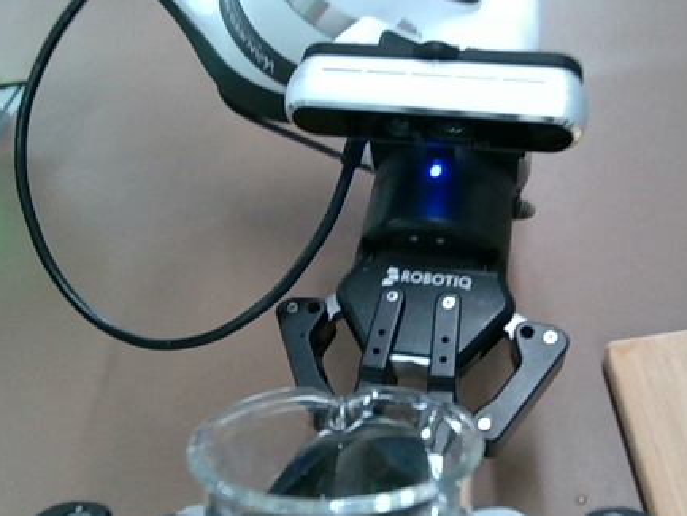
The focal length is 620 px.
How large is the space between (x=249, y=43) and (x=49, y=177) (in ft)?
1.393

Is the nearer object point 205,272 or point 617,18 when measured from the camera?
point 205,272

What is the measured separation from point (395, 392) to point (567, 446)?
0.208m

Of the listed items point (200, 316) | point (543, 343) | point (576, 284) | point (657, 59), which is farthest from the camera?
point (657, 59)

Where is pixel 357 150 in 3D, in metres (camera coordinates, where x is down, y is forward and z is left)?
(-0.049, 0.278, -0.007)

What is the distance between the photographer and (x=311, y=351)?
273 mm

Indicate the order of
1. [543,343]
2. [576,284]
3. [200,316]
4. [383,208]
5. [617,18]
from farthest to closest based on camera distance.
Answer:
[617,18], [200,316], [576,284], [383,208], [543,343]

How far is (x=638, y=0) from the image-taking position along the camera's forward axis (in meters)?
0.593

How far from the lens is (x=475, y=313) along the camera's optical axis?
0.861 feet

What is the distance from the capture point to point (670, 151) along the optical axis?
45.2cm

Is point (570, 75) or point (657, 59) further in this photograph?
point (657, 59)

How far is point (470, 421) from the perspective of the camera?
0.154 meters

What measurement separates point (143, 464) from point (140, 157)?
0.337 m

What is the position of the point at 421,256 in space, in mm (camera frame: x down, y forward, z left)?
(-1, 282, -36)

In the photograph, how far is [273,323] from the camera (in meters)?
0.449

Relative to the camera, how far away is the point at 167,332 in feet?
1.543

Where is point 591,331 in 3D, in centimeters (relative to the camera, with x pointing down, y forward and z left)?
(4.6, 37.3, -15.6)

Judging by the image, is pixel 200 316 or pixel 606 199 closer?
pixel 606 199

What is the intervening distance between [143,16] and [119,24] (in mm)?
34

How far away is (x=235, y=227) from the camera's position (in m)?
0.527

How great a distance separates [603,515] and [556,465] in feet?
0.803

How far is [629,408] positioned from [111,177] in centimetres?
51.5

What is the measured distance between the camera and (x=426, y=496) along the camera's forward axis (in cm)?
10.7
